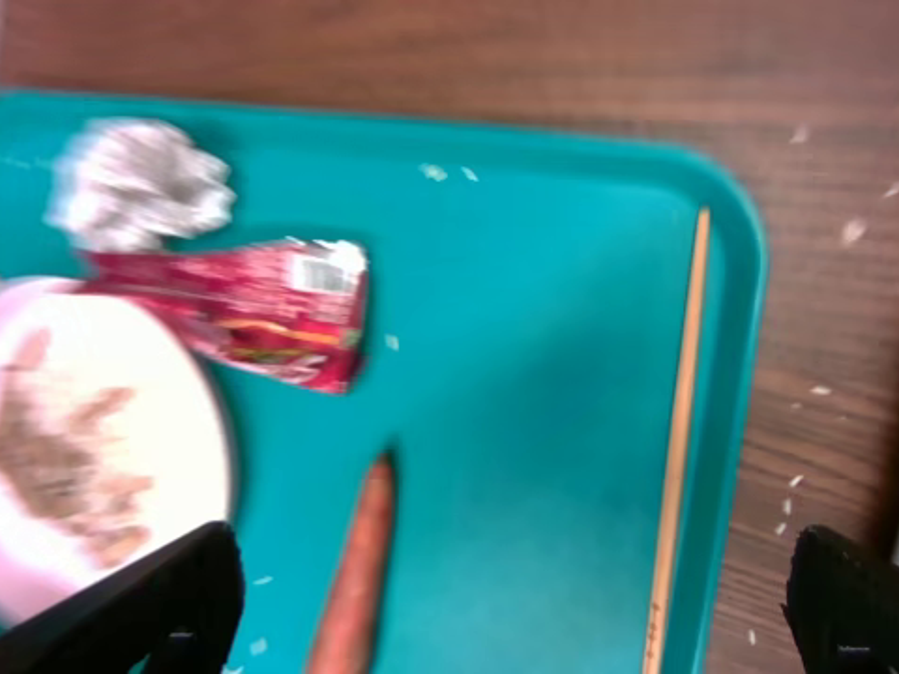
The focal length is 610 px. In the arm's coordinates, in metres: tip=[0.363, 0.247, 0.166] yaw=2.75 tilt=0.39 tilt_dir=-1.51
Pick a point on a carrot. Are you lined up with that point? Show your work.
Carrot: pixel (341, 646)
Spot straight below the gripper: (585, 383)
Gap right in the picture ≈ -0.107 m
Gap up in the picture ≈ -0.122 m
Picture right, in the arm's axes = (cos(yaw), sin(yaw)) = (cos(2.75), sin(2.75)) = (-0.924, 0.382)
Picture up, in the arm's axes = (-sin(yaw), cos(yaw)) = (-0.382, -0.924)
Move = gap right · picture right + gap up · picture up = -0.107 · (-0.924, 0.382) + (-0.122) · (-0.382, -0.924) = (0.145, 0.072) m
New position = tip + move = (0.363, 0.247) + (0.145, 0.072) = (0.508, 0.319) m
Distance to move = √(0.145² + 0.072²) = 0.162 m
Lined up (within 0.02 m)? 0.162 ≥ 0.02, so no
